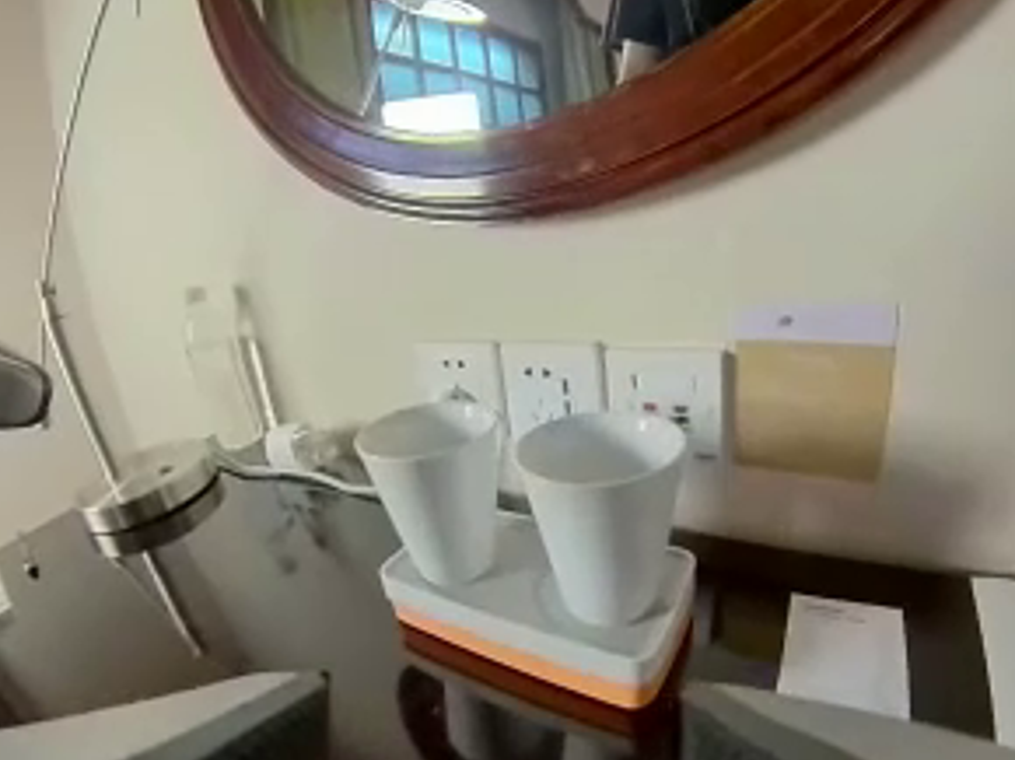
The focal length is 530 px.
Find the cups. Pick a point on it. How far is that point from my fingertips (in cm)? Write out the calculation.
Where the fingertips would meet: at (477, 665), depth ~ 10.7 cm
Cups: at (435, 492), depth ~ 27.5 cm
Ahead = object depth - fingertip depth = 27.5 - 10.7 = 16.8 cm
Right of the fingertips ~ -3.3 cm
Down from the fingertips ~ -1.4 cm
Straight-line distance = sqrt(ahead**2 + right**2 + down**2) = sqrt(16.8**2 + (-3.3)**2 + (-1.4)**2) = 17.2 cm
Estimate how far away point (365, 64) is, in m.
0.401
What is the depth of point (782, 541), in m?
0.359
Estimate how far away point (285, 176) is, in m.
0.520
